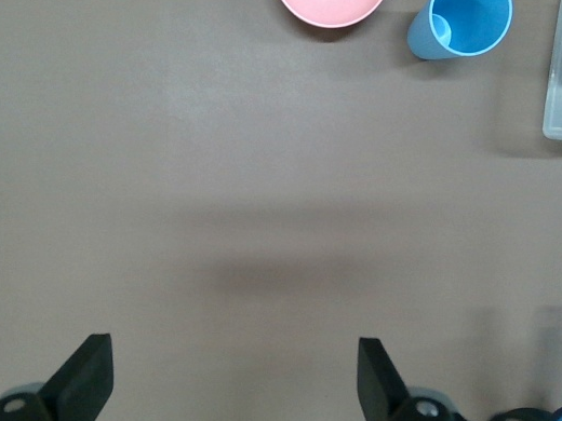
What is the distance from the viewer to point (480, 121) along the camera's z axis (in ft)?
1.762

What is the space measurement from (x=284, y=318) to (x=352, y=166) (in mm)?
226

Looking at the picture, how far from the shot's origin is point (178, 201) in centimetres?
54.0

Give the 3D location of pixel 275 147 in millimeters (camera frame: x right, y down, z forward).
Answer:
(-8, -81, 532)

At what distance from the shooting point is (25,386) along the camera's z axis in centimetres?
56.9

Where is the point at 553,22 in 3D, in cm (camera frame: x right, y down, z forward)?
(33.9, -23.5, 51.8)

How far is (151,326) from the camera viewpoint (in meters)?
0.573

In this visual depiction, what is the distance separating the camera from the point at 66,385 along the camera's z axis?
0.381ft

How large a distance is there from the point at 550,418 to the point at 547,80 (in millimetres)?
440

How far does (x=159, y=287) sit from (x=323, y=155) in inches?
11.03

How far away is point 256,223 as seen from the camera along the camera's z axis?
55.0 cm

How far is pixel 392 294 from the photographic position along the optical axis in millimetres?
577

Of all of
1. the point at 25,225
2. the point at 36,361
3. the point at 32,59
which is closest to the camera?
the point at 32,59

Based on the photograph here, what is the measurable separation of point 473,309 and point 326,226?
237mm

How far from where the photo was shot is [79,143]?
520 millimetres

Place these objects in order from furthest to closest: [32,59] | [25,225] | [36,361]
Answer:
[36,361] > [25,225] > [32,59]

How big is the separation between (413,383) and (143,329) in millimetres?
386

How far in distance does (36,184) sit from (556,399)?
78.0 centimetres

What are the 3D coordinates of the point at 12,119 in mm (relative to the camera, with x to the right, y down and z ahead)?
(-341, -116, 511)

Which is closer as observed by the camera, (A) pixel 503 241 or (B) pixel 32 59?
(B) pixel 32 59

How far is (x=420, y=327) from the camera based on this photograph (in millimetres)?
589

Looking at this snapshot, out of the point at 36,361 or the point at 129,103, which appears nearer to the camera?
the point at 129,103
